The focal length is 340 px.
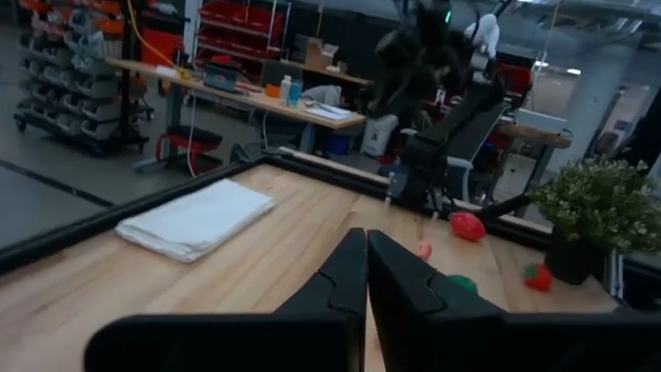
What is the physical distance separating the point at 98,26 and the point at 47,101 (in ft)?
2.75

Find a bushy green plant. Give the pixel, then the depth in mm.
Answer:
(601, 201), 522 mm

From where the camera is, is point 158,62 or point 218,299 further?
point 158,62

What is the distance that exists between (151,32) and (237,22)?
171.5cm

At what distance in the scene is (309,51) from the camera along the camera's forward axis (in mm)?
4424

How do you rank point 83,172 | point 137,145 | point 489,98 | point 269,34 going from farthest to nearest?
point 269,34, point 137,145, point 83,172, point 489,98

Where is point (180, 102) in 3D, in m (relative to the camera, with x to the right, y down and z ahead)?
(-1.378, -0.764, 3.140)

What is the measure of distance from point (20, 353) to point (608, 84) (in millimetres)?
5340

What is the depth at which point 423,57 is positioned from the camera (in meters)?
0.53

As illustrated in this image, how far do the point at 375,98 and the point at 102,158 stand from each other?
10.107 ft

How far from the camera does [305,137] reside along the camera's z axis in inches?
106.10

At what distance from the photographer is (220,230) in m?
0.48

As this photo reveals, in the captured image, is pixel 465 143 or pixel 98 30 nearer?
pixel 465 143

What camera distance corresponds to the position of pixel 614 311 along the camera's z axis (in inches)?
21.23

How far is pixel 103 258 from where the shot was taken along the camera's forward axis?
38.7cm

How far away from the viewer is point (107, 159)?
289.7cm

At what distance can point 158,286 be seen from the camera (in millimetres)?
367

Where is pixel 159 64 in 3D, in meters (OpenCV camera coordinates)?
(-1.449, -1.025, 2.891)
